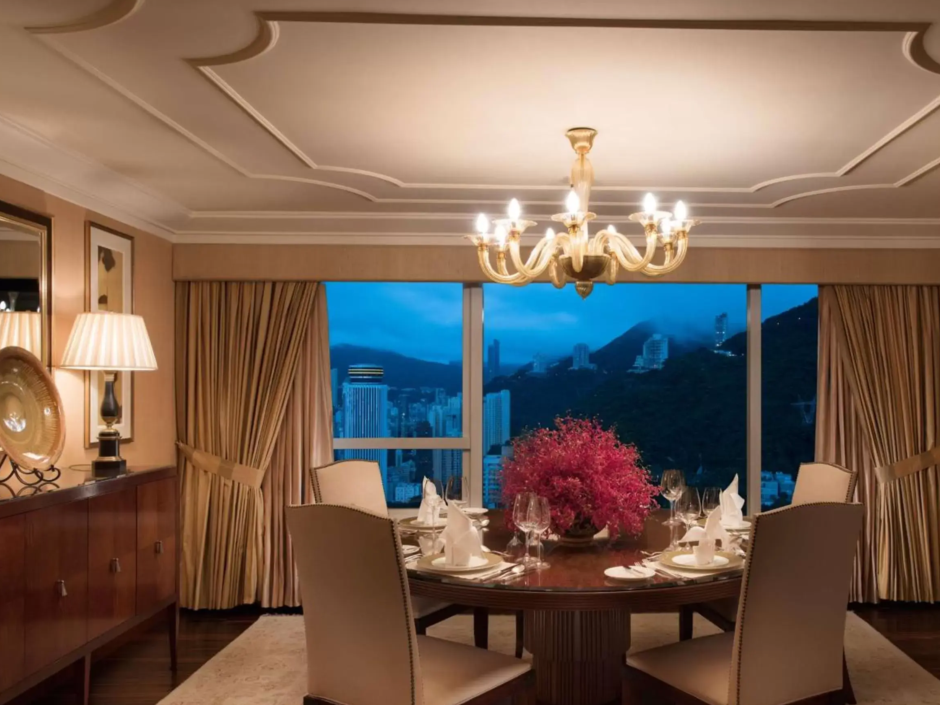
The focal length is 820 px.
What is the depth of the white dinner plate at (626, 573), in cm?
264.1
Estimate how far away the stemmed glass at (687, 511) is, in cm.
309.6
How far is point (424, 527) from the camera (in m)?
3.40
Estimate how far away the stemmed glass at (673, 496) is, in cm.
327.3
